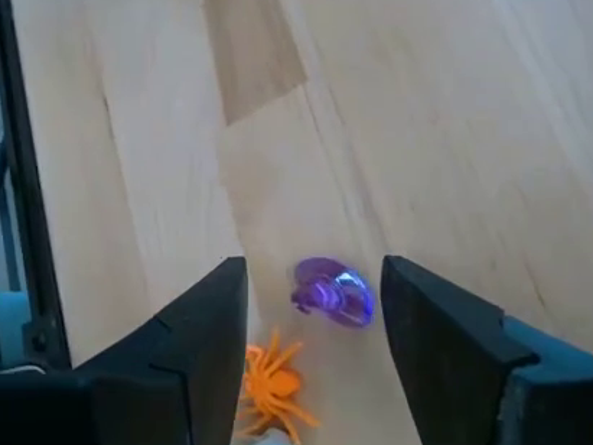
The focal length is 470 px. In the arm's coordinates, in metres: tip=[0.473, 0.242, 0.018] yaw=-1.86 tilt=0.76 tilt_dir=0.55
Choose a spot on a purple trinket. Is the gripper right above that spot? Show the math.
Purple trinket: at (332, 294)
Where the gripper would land: (356, 273)
Error right in the picture ~ -0.007 m
Error up in the picture ~ -0.005 m
Picture right, in the arm's axes = (cos(yaw), sin(yaw)) = (cos(-1.86), sin(-1.86)) = (-0.285, -0.958)
Picture up, in the arm's axes = (-sin(yaw), cos(yaw)) = (0.958, -0.285)
Move = error right * picture right + error up * picture up = -0.007 * (-0.285, -0.958) + (-0.005) * (0.958, -0.285) = (-0.003, 0.008) m
Goal = tip + move = (0.473, 0.242) + (-0.003, 0.008) = (0.470, 0.250) m
Distance to move = sqrt((-0.003)**2 + 0.008**2) = 0.009 m
Lined up (within 0.02 m)? 0.009 < 0.02, so yes
